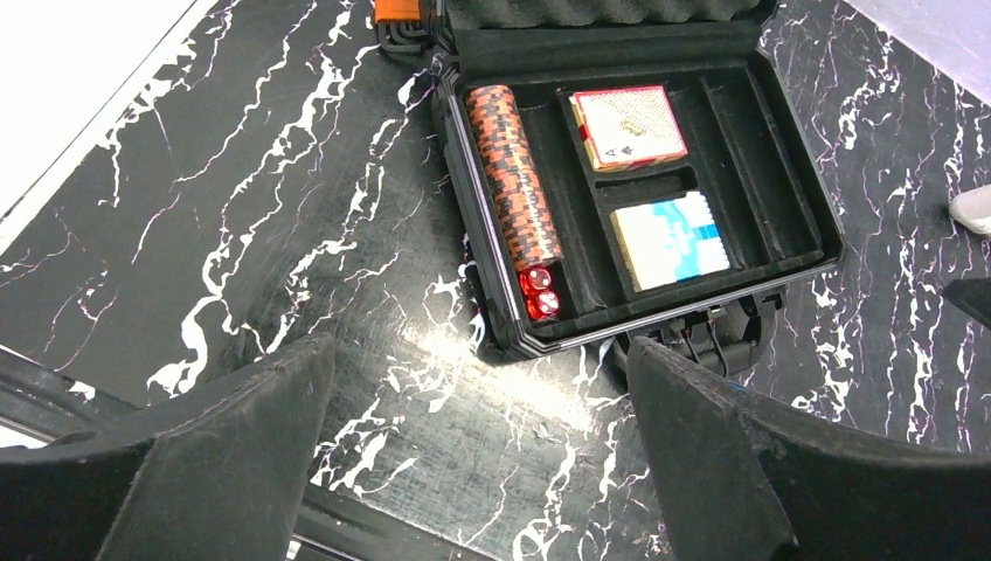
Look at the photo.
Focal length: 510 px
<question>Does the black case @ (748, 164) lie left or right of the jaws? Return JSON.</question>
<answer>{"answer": "right"}</answer>
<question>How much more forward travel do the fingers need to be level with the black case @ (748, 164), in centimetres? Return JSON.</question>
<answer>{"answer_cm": 30.7}</answer>
